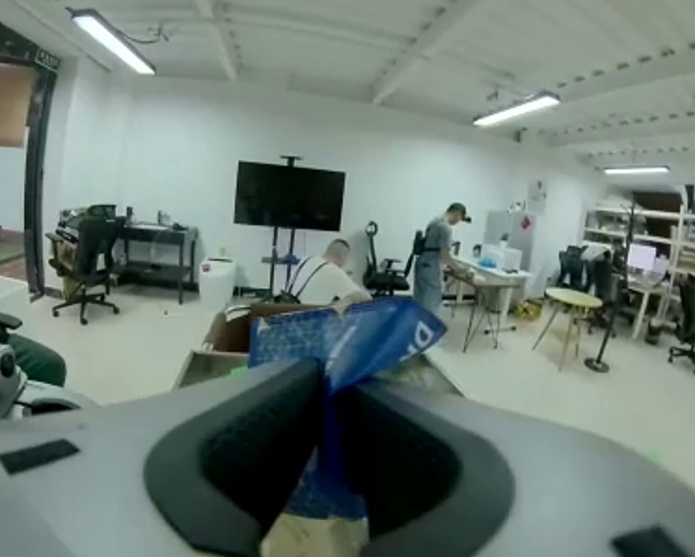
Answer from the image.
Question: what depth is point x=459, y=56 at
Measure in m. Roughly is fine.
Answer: 2.03m

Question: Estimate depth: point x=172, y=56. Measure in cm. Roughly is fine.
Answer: 225cm

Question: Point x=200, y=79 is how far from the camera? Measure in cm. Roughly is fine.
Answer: 260cm

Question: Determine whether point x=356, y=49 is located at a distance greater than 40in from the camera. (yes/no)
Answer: yes

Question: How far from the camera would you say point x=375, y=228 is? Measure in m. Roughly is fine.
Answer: 3.45m

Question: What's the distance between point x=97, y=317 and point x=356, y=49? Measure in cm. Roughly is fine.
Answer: 367cm

